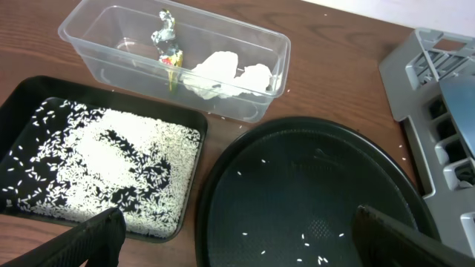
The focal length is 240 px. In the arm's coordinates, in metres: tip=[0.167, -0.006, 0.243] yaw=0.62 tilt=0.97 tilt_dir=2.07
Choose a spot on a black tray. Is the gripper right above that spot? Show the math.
Black tray: pixel (294, 193)
Where the gripper would land: (201, 249)
Error right in the image ≈ 0.134 m
Error up in the image ≈ 0.081 m
Image right, in the arm's axes = (cos(yaw), sin(yaw)) = (cos(0.62), sin(0.62)) = (0.814, 0.581)
Image up, in the arm's axes = (-sin(yaw), cos(yaw)) = (-0.581, 0.814)
Move = error right × image right + error up × image up = 0.134 × (0.814, 0.581) + 0.081 × (-0.581, 0.814) = (0.062, 0.144) m
New position = tip + move = (0.167, -0.006) + (0.062, 0.144) = (0.229, 0.138) m
Distance to move = √(0.062² + 0.144²) = 0.157 m
Lined up (within 0.02 m)? 0.157 ≥ 0.02, so no
